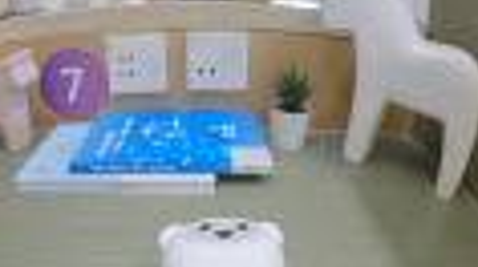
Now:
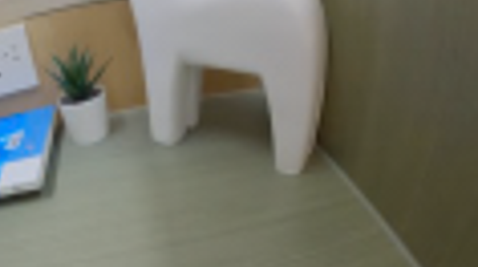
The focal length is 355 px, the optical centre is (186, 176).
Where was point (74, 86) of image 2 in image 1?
[293, 99]
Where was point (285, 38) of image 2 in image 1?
[465, 99]
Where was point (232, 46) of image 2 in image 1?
[430, 97]
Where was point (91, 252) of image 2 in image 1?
[324, 228]
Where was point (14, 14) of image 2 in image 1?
[240, 23]
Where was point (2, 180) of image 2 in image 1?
[235, 160]
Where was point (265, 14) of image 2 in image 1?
[456, 79]
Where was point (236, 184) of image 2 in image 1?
[412, 199]
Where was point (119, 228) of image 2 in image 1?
[340, 215]
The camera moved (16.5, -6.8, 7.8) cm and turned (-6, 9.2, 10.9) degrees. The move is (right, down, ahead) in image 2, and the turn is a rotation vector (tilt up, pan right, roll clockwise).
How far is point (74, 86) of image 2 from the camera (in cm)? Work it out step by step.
Same point in image 1: (293, 99)
Lens distortion: too large to triangulate
Estimated depth ≈ 37.8 cm
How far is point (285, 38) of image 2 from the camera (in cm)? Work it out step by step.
Same point in image 1: (465, 99)
Lens distortion: too large to triangulate
Estimated depth ≈ 25.8 cm
